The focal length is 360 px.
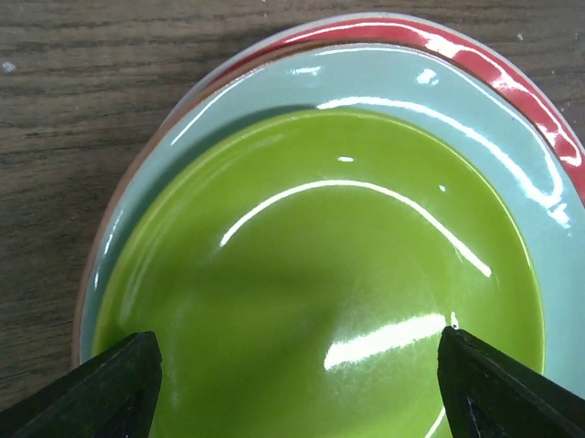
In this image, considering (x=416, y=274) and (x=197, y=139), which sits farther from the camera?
(x=416, y=274)

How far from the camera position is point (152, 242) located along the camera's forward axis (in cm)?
9.9

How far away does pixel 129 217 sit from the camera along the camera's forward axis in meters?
0.096

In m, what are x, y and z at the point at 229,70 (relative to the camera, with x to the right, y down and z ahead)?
(-0.021, -0.049, 0.115)

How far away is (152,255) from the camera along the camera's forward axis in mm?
99

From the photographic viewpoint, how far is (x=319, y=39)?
0.126 metres

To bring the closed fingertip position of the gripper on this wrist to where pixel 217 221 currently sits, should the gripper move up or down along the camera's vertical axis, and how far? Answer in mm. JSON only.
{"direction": "up", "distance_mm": 35}

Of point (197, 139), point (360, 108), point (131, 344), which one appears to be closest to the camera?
point (131, 344)

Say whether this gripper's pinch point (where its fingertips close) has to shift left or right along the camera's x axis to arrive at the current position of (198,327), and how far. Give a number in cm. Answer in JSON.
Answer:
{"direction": "left", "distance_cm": 3.1}

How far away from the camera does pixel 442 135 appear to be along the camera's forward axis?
13.7 centimetres

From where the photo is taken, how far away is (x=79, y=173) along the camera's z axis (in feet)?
0.445

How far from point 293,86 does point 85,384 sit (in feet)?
0.316

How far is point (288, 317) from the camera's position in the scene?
0.401 feet

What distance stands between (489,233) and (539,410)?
94 mm

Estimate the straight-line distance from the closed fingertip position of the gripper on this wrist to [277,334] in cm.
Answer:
2.6

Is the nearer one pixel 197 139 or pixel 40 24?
pixel 197 139

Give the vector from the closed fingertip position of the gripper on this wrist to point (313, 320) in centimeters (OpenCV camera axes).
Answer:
(0.5, 0.0, 3.0)

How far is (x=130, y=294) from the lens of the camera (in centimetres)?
9.6

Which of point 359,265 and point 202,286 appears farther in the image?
point 359,265

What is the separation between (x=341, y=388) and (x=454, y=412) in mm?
48

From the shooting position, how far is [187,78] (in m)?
0.156

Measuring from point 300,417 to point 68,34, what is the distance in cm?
17.0

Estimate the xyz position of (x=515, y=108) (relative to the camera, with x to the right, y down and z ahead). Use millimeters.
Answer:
(92, -48, 149)

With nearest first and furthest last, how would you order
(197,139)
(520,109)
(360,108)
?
1. (197,139)
2. (360,108)
3. (520,109)

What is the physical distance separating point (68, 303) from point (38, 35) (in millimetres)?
104

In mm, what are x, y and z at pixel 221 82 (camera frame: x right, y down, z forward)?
(-23, -42, 108)

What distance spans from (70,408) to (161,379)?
0.037 m
